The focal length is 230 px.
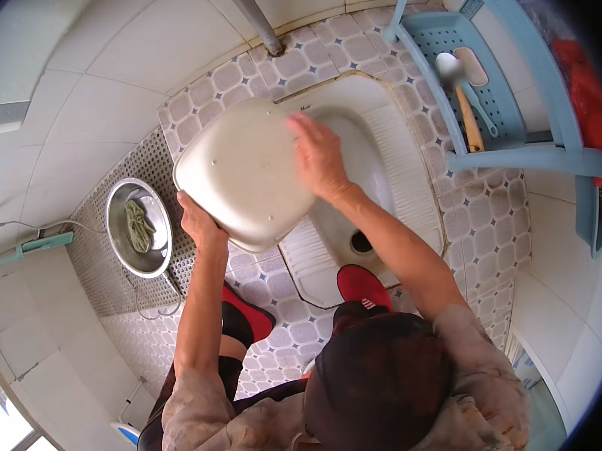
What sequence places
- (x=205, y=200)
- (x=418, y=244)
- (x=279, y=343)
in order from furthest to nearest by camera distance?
(x=279, y=343) → (x=205, y=200) → (x=418, y=244)

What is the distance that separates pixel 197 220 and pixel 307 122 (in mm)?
250

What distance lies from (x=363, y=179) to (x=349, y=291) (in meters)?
0.283

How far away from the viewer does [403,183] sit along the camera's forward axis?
46.2 cm

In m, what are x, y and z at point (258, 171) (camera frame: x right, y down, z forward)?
(-0.067, -0.087, 0.359)

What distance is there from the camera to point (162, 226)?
66.8cm

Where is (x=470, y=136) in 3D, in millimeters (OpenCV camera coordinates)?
(331, -169, 331)

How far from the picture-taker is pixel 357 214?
0.355 metres

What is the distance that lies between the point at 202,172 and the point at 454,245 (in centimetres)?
55.3

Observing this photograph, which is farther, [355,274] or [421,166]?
[355,274]

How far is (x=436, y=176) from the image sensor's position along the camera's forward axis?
1.435 feet

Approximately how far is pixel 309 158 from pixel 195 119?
0.337 meters

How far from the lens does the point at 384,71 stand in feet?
1.316

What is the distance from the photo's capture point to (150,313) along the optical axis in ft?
2.550

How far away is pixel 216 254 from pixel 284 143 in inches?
8.58

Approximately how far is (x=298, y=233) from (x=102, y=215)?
0.841 meters

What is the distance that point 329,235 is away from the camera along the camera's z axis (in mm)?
579

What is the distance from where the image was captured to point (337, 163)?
1.215ft

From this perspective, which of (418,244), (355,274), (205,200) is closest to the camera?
(418,244)

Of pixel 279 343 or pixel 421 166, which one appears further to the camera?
pixel 279 343

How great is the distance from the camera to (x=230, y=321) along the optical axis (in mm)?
497

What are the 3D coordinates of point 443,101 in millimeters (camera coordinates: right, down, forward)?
(282, -237, 339)
